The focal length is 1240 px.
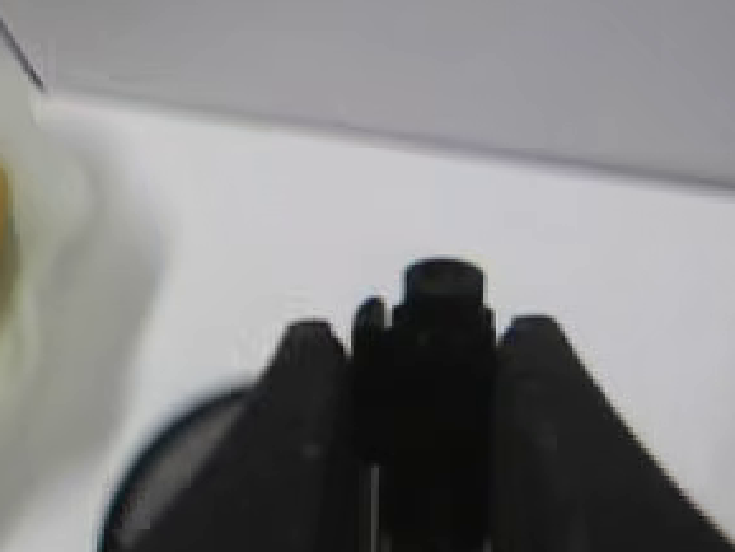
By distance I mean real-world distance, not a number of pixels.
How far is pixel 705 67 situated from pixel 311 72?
6.02 inches

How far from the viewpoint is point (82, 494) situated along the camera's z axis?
0.450 m

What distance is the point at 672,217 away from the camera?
455 mm

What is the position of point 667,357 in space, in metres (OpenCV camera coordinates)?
(0.103, 0.028, 0.429)

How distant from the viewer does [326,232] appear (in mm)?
485

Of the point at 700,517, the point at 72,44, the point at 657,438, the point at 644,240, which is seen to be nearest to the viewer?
the point at 700,517

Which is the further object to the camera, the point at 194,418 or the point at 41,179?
the point at 41,179

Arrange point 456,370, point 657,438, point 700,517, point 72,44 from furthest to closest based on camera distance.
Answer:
point 72,44, point 657,438, point 456,370, point 700,517

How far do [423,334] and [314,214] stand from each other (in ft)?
1.257

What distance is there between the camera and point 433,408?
0.111m

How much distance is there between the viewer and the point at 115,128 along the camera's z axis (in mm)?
532

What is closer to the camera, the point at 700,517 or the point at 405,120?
the point at 700,517

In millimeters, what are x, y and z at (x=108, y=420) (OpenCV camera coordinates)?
(-93, 51, 463)

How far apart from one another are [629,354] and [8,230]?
0.244 m

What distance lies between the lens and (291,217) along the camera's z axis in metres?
0.492

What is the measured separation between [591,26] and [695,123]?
5.6 centimetres

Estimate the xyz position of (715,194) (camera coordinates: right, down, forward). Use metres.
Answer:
(0.129, -0.030, 0.455)

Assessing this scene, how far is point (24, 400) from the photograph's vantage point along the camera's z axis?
474mm

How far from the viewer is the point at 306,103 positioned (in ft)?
1.624

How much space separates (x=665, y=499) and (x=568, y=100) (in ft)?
1.196

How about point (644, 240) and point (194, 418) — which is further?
point (644, 240)

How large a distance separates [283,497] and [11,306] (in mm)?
428

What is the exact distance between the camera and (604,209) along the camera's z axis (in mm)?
463
